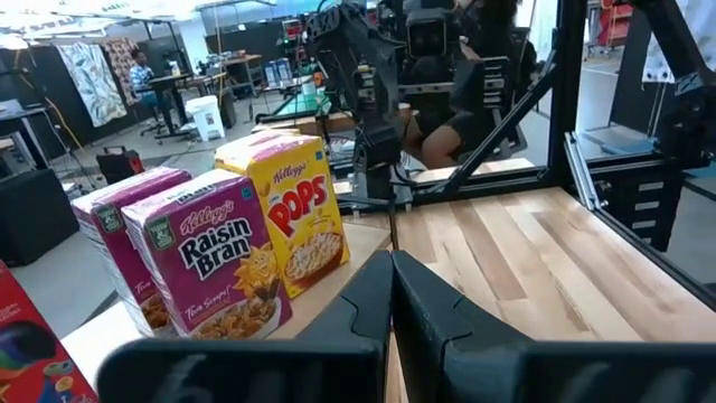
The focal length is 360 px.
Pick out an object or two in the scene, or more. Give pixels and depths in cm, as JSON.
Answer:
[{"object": "magenta raisin bran box", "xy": [214, 269], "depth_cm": 23.4}]

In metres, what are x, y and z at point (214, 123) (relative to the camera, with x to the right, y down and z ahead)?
(-1.959, -1.086, 4.849)

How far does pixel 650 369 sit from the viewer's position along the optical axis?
3.6 cm

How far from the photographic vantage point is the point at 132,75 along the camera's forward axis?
4.36m

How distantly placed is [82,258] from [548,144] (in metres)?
3.10

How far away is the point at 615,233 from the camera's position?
1.854 feet

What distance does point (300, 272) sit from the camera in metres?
0.31

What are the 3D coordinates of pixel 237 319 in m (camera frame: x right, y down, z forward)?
(-0.085, 0.080, 0.252)

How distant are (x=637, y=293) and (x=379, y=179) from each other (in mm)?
452

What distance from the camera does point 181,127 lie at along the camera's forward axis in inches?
198.28

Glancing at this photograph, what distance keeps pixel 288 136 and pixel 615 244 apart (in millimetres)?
518

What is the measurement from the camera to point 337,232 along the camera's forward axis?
1.104 ft

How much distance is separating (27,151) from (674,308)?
14.751 ft

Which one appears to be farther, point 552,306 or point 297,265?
point 552,306

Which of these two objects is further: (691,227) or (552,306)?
(691,227)

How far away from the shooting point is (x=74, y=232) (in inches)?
118.70

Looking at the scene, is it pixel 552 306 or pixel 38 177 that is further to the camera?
pixel 38 177

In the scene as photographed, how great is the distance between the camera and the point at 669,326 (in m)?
0.40
